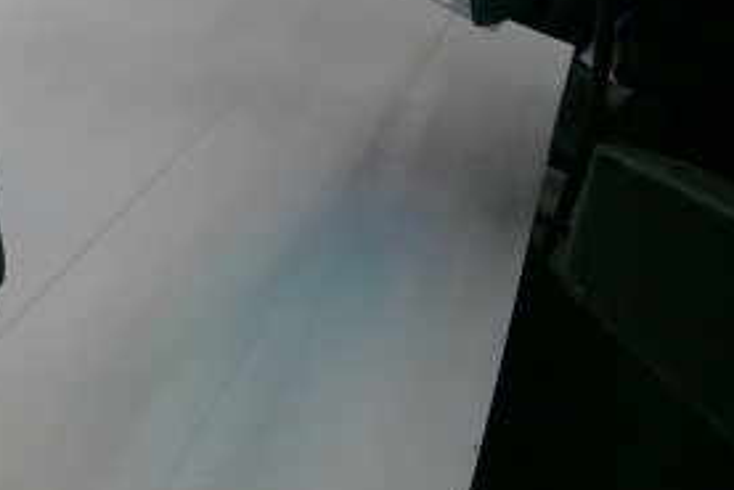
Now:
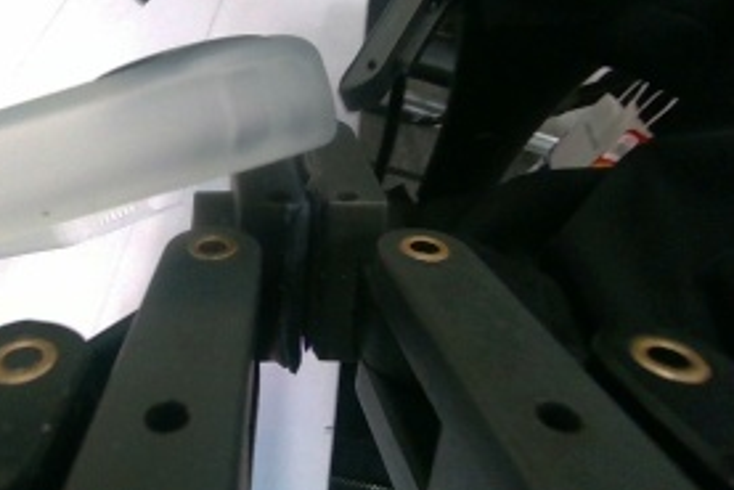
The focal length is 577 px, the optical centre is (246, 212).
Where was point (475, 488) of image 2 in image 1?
on the gripper
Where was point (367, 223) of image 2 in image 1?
moved
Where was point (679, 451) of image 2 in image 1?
on the gripper
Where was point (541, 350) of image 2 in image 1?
on the gripper
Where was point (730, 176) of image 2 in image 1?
out of view
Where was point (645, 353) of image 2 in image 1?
on the gripper
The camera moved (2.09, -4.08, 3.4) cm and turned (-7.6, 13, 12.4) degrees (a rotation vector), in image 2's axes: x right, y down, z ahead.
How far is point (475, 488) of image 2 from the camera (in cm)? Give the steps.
In image 1: it moves with the camera, so can't triangulate
Estimated depth ≈ 5.6 cm
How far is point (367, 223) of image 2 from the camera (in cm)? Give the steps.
In image 1: it moved, so can't triangulate
Estimated depth ≈ 8.8 cm
